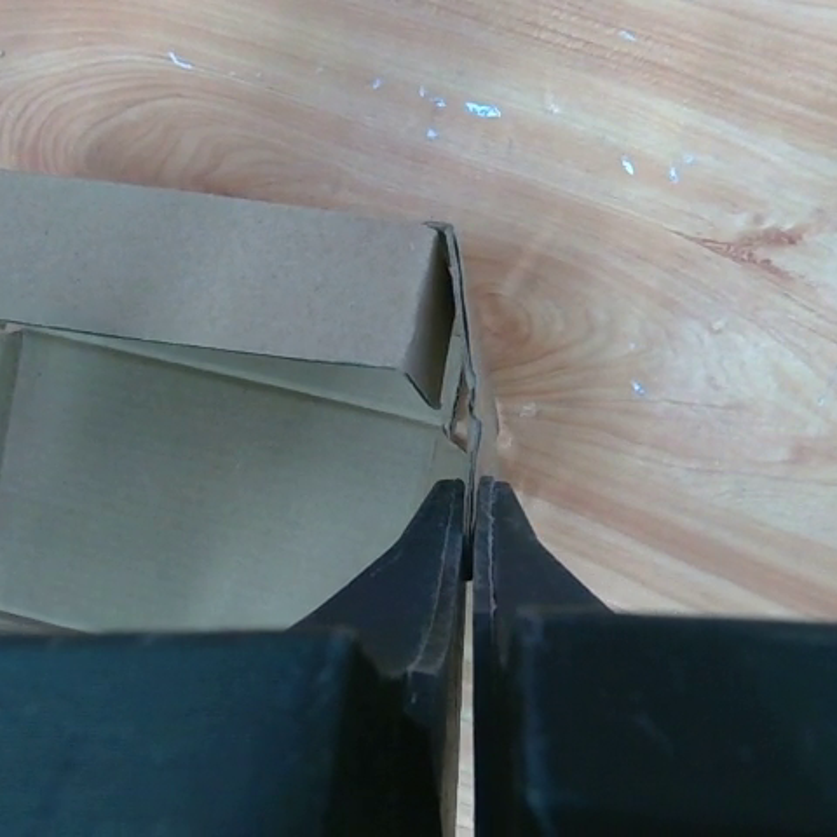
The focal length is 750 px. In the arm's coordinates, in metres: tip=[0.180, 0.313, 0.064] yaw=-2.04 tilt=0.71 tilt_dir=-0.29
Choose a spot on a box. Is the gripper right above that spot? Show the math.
Box: pixel (194, 428)
Spot straight below the gripper: (473, 449)
Gap right in the image ≈ -0.077 m
Gap up in the image ≈ 0.005 m
Image right, in the arm's axes = (cos(yaw), sin(yaw)) = (cos(-2.04), sin(-2.04)) = (-0.452, -0.892)
Image up, in the arm's axes = (-sin(yaw), cos(yaw)) = (0.892, -0.452)
Move = gap right × image right + gap up × image up = -0.077 × (-0.452, -0.892) + 0.005 × (0.892, -0.452) = (0.039, 0.066) m
Goal = tip + move = (0.180, 0.313) + (0.039, 0.066) = (0.219, 0.379) m
Distance to move = √(0.039² + 0.066²) = 0.077 m
Lined up (within 0.02 m)? 0.077 ≥ 0.02, so no
